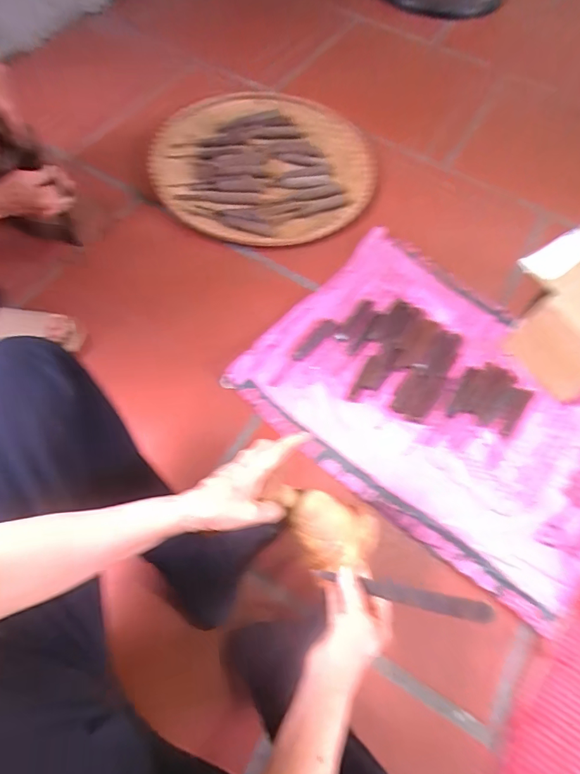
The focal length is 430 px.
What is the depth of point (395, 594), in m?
0.479
